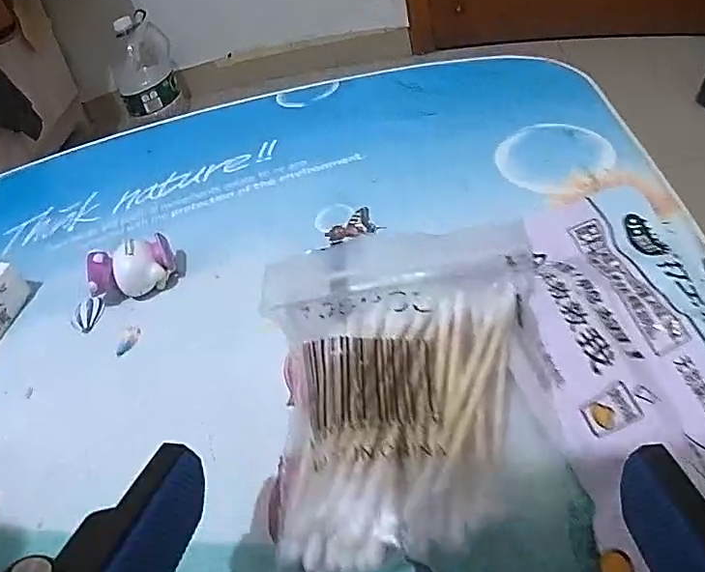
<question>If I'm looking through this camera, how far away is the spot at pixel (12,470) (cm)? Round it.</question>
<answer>17</answer>
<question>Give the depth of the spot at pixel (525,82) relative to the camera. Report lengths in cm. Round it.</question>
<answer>27</answer>
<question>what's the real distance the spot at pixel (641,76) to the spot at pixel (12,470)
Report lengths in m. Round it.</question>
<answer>1.47</answer>
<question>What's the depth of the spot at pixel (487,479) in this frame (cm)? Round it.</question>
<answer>13</answer>
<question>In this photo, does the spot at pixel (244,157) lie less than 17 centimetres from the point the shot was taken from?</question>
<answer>no</answer>
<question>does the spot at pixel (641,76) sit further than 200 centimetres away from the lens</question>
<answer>no</answer>
